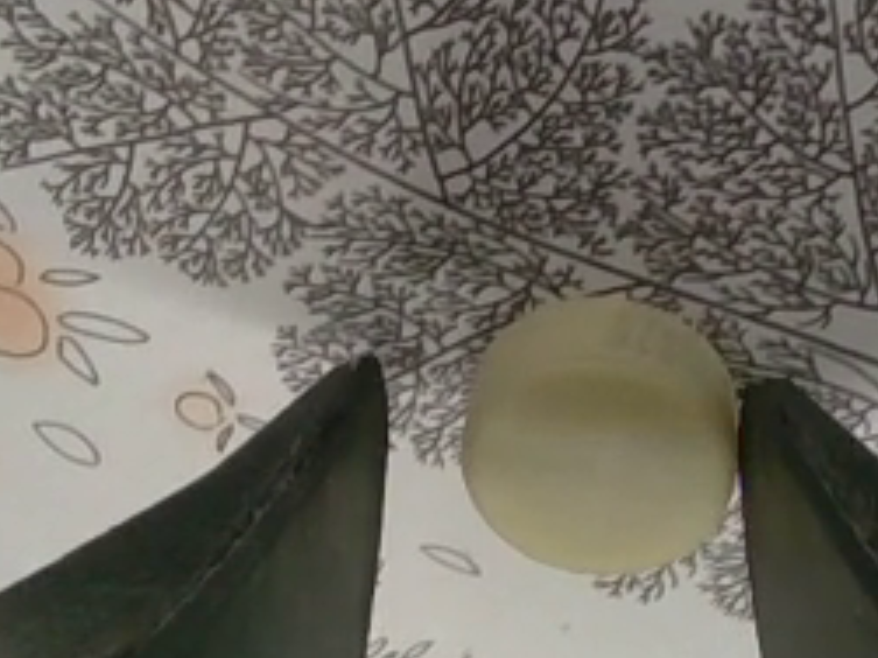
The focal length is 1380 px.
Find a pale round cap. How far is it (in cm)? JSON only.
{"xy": [603, 428], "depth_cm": 13.8}
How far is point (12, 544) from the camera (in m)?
0.174
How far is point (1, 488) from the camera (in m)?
0.169
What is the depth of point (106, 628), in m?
0.079
